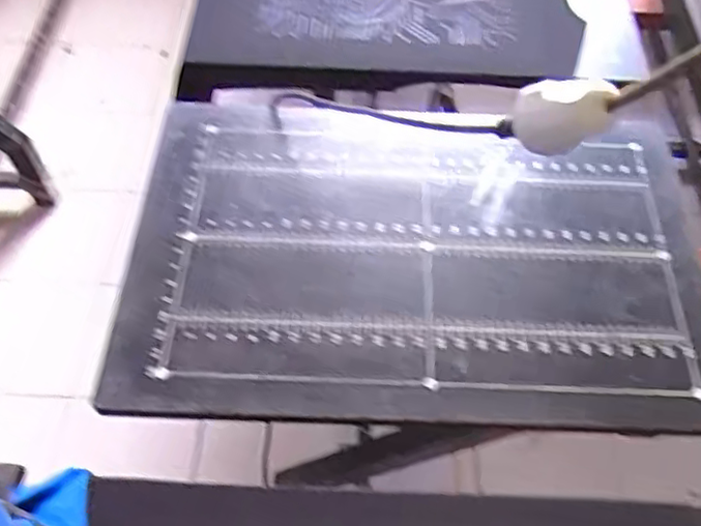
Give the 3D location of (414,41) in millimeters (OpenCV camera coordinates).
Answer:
(89, -304, 945)

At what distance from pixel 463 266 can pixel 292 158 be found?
0.25 m

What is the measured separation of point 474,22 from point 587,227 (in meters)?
0.42

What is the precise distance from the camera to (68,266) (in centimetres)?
191.7

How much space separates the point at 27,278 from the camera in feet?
6.20

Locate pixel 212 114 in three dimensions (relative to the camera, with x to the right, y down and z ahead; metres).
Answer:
(-0.177, -0.191, 0.880)

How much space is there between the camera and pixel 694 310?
26.34 inches

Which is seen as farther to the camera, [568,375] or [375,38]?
[375,38]

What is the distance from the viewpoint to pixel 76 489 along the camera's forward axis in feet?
1.83

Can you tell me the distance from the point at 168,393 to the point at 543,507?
13.55 inches

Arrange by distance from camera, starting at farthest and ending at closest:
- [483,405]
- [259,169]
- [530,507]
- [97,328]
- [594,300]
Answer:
[97,328], [259,169], [594,300], [483,405], [530,507]

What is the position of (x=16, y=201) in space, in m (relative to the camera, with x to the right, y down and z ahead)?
(-0.959, -0.175, 1.956)

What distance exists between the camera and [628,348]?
65.2 centimetres

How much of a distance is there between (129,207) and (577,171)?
1.53 metres

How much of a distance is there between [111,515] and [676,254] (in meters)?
0.61

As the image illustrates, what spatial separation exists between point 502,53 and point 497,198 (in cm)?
29.1

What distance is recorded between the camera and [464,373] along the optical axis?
24.87 inches

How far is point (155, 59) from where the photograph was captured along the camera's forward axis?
100.35 inches

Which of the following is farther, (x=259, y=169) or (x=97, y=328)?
(x=97, y=328)

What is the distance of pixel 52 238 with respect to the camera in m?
1.94

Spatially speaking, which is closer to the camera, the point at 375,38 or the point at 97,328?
the point at 375,38

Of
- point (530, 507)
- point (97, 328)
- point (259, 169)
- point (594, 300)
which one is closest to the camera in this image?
point (530, 507)

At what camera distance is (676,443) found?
3.149 feet
